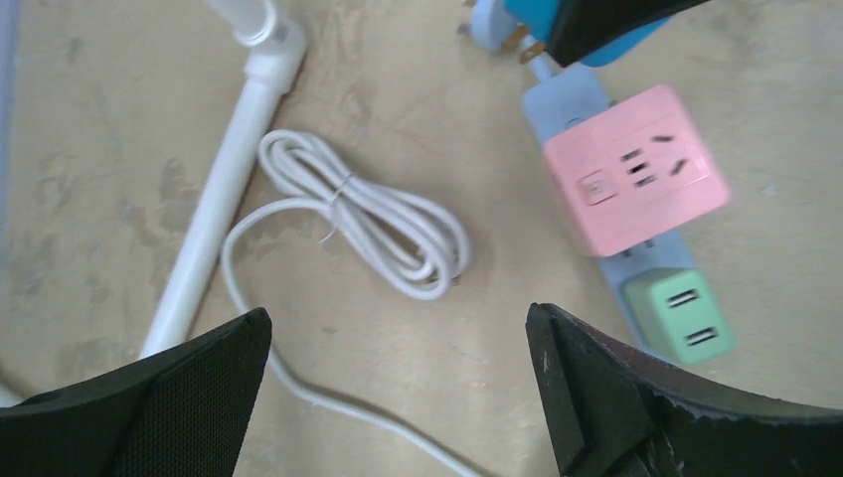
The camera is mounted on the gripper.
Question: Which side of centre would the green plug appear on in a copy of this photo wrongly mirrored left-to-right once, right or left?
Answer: left

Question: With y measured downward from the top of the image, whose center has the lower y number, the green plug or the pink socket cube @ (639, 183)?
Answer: the pink socket cube

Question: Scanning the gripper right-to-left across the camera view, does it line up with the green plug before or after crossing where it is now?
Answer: before

